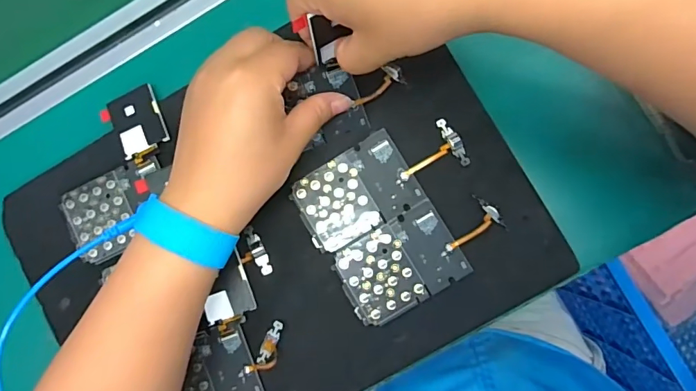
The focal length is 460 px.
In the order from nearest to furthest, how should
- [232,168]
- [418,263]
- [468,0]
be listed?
[468,0] → [232,168] → [418,263]

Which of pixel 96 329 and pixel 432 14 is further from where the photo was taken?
pixel 96 329

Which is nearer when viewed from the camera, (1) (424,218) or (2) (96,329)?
(2) (96,329)

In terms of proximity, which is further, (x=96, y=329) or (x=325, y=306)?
(x=325, y=306)

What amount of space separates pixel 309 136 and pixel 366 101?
0.169 feet

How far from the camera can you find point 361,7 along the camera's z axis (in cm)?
21.1

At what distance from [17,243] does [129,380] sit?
183mm

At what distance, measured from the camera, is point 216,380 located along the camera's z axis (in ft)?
1.024

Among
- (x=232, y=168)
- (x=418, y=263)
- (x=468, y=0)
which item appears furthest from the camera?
(x=418, y=263)

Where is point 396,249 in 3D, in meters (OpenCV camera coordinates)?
(0.033, 0.036, 0.304)

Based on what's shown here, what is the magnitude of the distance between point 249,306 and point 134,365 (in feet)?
0.292

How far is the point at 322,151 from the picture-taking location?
1.029 ft

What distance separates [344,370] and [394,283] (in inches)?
2.72

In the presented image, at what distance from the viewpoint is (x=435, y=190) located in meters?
0.305

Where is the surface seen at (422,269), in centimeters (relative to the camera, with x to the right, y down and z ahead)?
(4.9, 4.9, 30.2)

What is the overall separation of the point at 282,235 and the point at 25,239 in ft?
0.647

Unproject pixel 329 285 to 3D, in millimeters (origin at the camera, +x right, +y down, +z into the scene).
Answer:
(-12, 61, 308)

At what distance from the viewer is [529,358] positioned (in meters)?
0.383

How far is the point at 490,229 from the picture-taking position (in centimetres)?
29.9

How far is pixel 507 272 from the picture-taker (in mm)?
298

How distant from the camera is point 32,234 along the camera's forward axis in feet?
1.109

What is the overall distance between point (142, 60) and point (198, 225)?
6.86 inches

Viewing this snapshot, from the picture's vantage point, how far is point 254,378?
310mm
